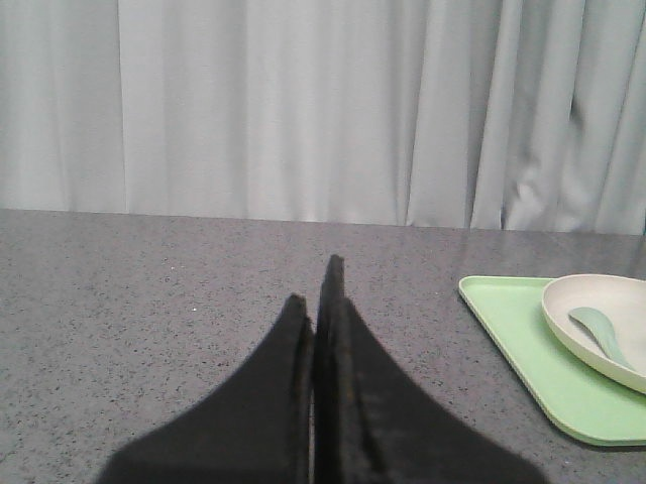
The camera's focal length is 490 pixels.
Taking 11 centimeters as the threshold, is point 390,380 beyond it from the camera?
Nope
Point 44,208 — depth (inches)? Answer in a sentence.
The depth of point 44,208 is 29.7 inches.
